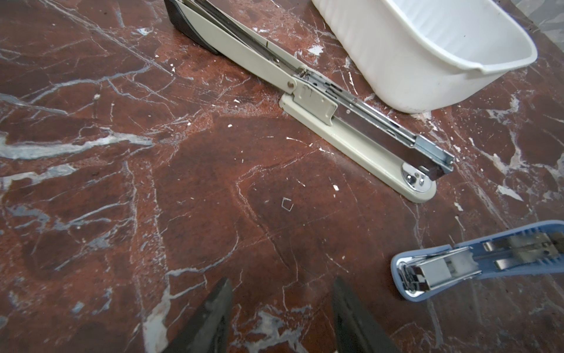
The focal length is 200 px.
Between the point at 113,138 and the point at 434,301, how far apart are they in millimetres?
248

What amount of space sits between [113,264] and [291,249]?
0.102m

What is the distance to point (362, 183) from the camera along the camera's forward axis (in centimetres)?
16.6

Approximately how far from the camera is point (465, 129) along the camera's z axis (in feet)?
0.740

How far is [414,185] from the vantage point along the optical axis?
0.541 ft

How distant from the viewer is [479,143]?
0.724 ft

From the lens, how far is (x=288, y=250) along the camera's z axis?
0.132m

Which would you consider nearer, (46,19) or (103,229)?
(103,229)

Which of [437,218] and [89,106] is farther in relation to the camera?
[437,218]

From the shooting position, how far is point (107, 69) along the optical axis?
16.0cm

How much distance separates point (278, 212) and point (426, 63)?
0.527 feet

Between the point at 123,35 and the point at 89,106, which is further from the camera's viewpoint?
the point at 123,35

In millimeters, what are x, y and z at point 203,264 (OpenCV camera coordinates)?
(-47, 50, 119)

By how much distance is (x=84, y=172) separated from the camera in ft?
0.412

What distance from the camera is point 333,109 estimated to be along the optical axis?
15.9 centimetres

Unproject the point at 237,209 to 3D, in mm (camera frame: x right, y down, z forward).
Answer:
(-30, 22, 136)

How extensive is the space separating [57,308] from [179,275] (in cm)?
5.5

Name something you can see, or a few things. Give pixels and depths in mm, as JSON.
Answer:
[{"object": "open stapler", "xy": [335, 122], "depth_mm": 172}]
